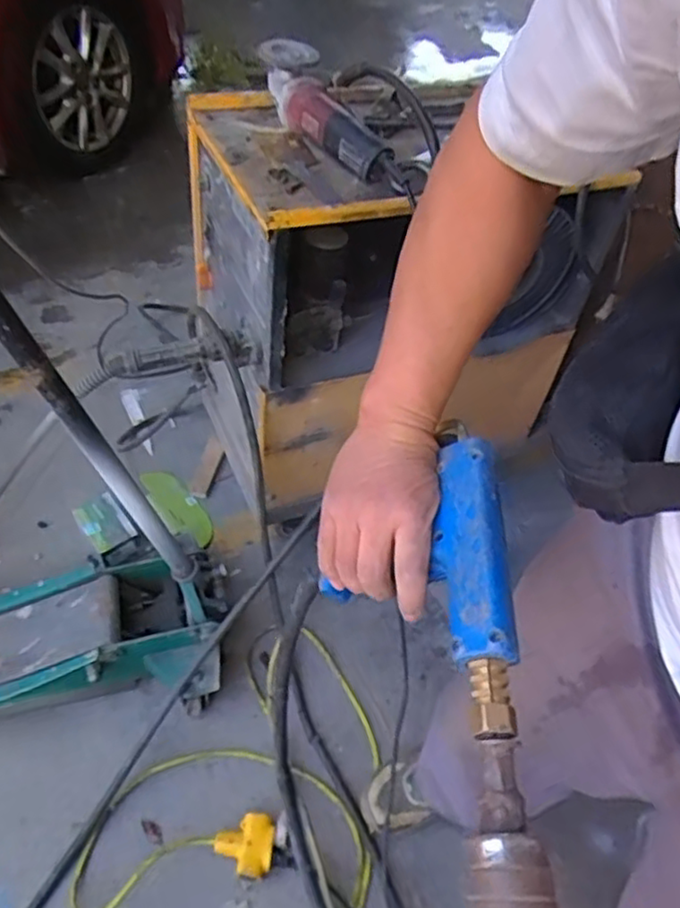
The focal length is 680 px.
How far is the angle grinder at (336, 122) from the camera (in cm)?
100.9
